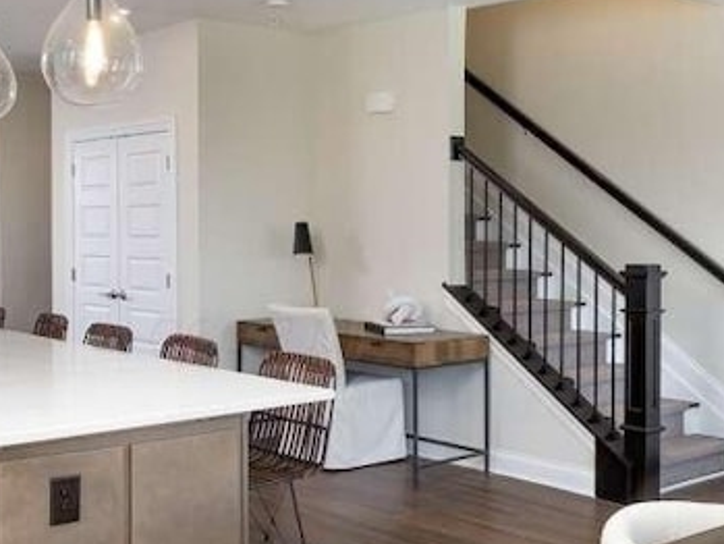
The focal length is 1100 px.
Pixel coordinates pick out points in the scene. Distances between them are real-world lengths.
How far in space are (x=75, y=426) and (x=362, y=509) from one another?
2.87 meters

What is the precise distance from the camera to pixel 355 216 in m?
6.97

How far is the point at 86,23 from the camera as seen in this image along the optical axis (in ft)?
12.1

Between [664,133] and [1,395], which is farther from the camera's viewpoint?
[664,133]

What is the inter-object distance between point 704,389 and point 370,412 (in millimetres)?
1924

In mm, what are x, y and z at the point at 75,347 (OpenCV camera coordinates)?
(-1151, 303, 4351)

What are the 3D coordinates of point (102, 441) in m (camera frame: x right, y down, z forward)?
(-0.65, 0.42, 2.71)

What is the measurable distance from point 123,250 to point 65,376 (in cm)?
396

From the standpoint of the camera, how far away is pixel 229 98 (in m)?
6.80

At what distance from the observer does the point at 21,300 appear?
364 inches

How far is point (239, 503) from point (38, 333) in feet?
9.03

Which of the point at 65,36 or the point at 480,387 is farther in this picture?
the point at 480,387

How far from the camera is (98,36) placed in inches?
145

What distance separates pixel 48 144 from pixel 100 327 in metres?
4.81

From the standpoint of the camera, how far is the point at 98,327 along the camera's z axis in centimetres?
504

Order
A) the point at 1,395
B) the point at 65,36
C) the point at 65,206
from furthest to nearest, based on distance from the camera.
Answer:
1. the point at 65,206
2. the point at 65,36
3. the point at 1,395

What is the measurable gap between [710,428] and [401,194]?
223 cm

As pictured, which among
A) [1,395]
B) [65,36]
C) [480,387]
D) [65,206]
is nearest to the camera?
[1,395]

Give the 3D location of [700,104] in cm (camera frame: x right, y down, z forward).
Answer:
(192, -94, 651)

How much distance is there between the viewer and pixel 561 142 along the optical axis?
7217mm

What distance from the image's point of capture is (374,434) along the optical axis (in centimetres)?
629

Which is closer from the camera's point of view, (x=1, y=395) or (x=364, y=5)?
(x=1, y=395)

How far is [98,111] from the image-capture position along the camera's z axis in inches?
297
